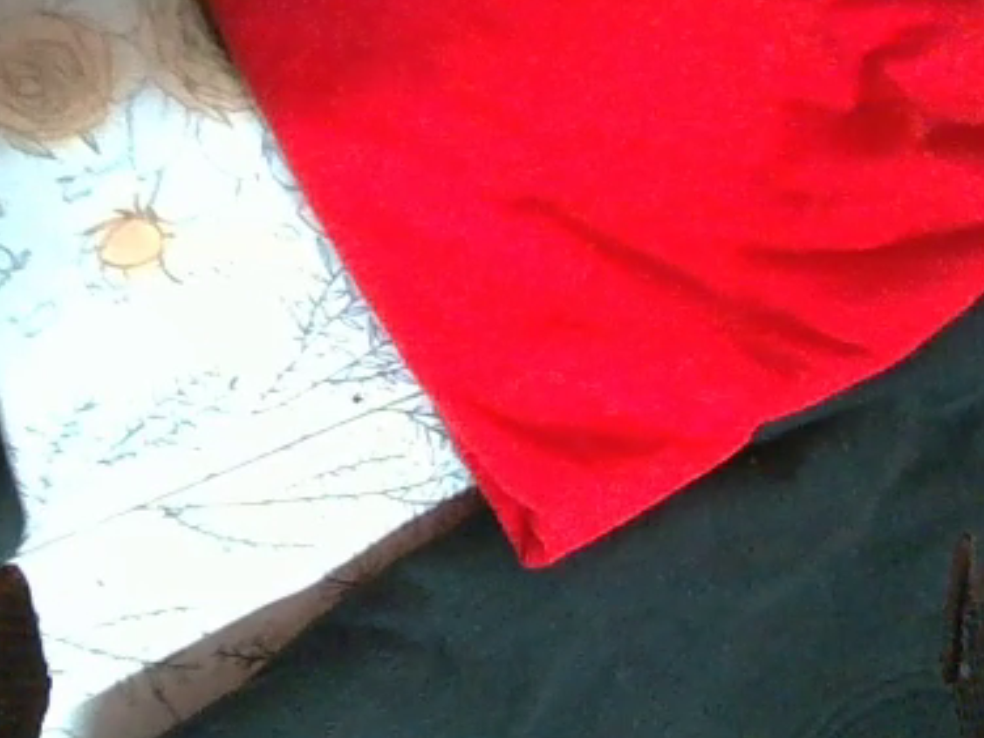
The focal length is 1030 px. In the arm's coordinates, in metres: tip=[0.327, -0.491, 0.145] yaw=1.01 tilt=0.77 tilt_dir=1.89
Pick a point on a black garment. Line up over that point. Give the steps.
Black garment: pixel (705, 702)
Where the gripper would land: (159, 481)
Error right in the picture ~ 0.137 m
Error up in the picture ~ -0.064 m
Picture right, in the arm's axes = (cos(yaw), sin(yaw)) = (cos(1.01), sin(1.01)) = (0.532, 0.847)
Picture up, in the arm's axes = (-sin(yaw), cos(yaw)) = (-0.847, 0.532)
Move = error right * picture right + error up * picture up = 0.137 * (0.532, 0.847) + (-0.064) * (-0.847, 0.532) = (0.127, 0.082) m
New position = tip + move = (0.327, -0.491) + (0.127, 0.082) = (0.454, -0.409) m
Length of the move = sqrt(0.127**2 + 0.082**2) = 0.151 m
Lined up to begin with (within 0.02 m)? 0.151 >= 0.02, so no
